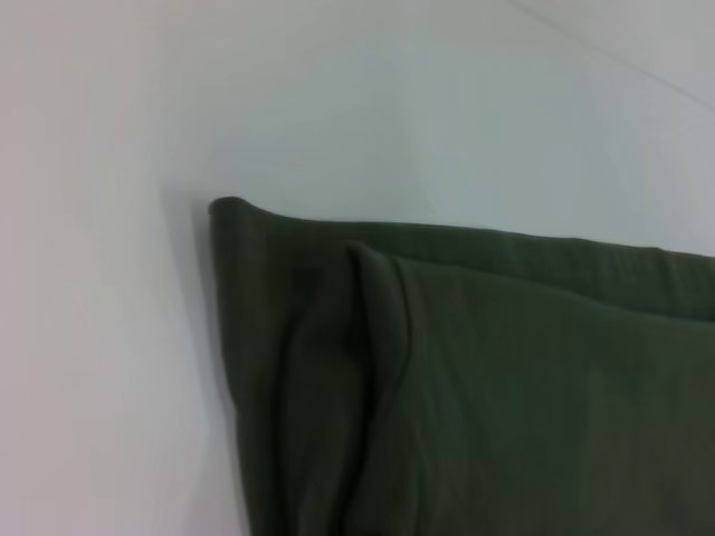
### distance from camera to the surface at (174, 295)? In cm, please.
20cm

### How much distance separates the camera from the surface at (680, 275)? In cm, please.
37cm

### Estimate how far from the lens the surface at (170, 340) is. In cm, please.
20cm

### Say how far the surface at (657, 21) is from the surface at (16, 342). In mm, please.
513mm

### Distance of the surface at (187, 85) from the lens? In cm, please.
23cm

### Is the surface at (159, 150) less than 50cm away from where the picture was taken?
yes

